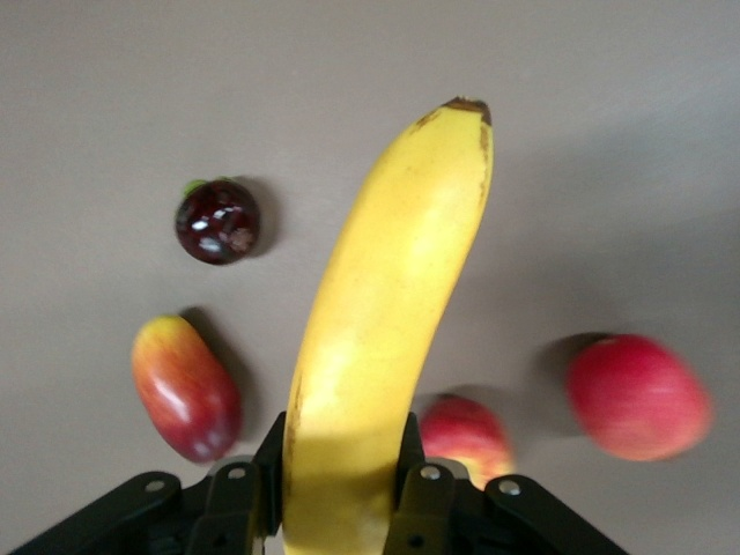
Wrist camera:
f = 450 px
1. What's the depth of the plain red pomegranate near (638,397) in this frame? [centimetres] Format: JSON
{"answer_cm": 26.1}
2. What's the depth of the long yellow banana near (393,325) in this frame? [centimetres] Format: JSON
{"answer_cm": 11.9}
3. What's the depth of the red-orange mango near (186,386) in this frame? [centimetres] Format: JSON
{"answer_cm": 32.5}
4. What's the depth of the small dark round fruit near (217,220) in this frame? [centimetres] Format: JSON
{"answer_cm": 30.0}
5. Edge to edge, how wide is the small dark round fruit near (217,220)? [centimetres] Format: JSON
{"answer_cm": 5.7}
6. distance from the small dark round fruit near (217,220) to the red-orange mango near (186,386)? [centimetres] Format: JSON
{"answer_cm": 12.5}
